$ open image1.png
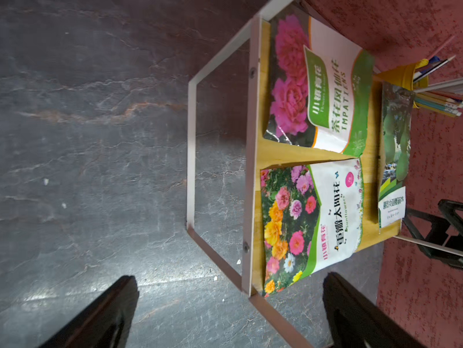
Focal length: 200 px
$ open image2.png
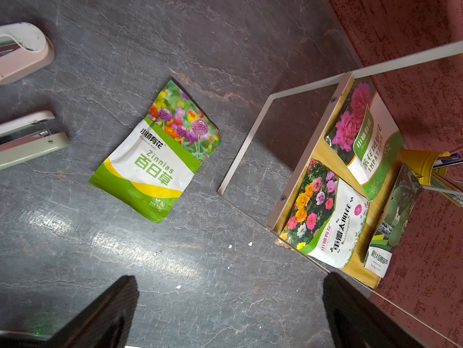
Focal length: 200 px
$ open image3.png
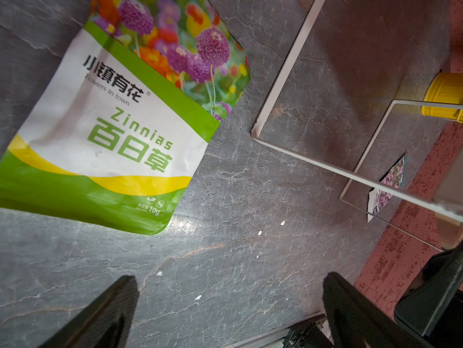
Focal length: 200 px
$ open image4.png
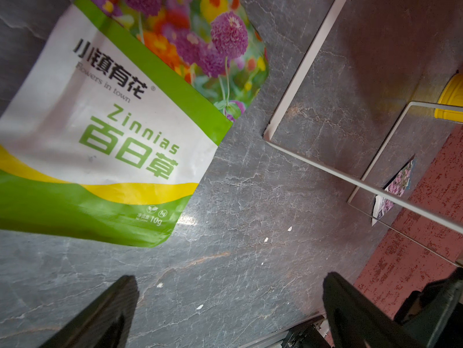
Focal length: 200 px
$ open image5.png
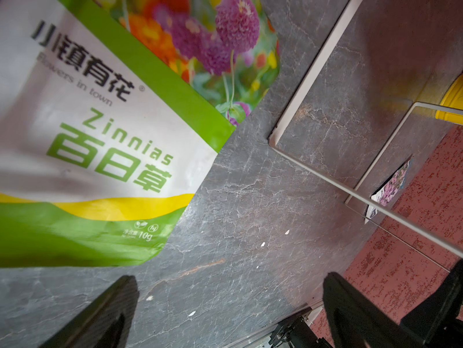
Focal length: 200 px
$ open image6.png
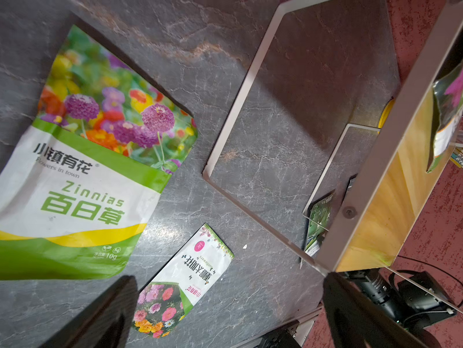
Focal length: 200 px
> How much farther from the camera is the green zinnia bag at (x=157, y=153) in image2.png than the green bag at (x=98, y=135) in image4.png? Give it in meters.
0.180 meters
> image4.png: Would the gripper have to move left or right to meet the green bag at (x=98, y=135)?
Left
